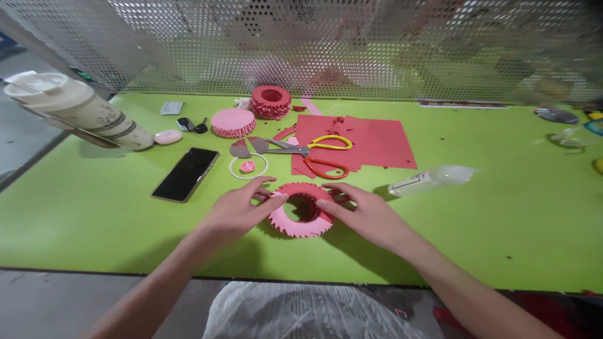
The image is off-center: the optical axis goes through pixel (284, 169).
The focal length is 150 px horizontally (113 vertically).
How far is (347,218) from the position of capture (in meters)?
0.201

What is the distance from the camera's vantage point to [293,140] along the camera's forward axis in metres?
0.386

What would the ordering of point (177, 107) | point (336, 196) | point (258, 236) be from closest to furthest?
point (258, 236) < point (336, 196) < point (177, 107)

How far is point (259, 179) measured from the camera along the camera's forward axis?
249mm

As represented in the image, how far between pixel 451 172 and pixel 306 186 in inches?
8.20

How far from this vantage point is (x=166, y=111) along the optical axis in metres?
0.437

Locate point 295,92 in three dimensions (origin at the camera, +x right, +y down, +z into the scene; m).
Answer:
(0.034, -0.324, 0.473)

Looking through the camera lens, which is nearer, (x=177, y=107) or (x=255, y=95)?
(x=255, y=95)

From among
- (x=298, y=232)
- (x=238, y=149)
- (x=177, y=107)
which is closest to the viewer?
(x=298, y=232)

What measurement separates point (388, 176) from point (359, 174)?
0.212 ft

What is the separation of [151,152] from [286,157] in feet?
1.088

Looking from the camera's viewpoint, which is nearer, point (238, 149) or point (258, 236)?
point (258, 236)

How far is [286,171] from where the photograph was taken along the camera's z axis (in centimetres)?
34.4

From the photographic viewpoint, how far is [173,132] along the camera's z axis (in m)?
0.372

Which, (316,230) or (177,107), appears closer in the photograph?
(316,230)

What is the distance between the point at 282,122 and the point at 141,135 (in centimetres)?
34.3

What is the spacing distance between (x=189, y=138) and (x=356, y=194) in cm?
43.0

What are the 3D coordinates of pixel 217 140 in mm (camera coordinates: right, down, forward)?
(-177, -99, 390)

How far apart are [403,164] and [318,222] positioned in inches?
11.80

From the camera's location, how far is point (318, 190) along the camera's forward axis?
24.3 centimetres

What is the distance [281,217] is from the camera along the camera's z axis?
8.55 inches

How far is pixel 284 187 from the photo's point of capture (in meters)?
0.239

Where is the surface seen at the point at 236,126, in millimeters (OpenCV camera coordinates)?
(-118, -139, 365)
